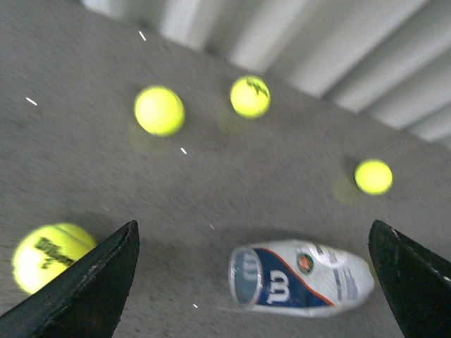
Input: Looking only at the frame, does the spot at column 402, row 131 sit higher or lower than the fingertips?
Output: higher
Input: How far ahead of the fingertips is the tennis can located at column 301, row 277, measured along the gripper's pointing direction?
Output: 15.3 centimeters
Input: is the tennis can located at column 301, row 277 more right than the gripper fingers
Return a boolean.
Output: true
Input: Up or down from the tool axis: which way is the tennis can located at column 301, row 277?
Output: down
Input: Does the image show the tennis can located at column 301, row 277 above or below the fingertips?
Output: below
